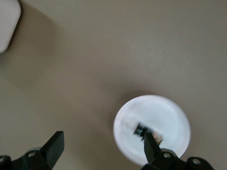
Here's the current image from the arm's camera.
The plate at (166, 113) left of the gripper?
No.
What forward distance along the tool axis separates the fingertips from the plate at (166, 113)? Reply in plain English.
The approach depth from the fingertips to the plate at (166, 113) is about 17.3 centimetres.
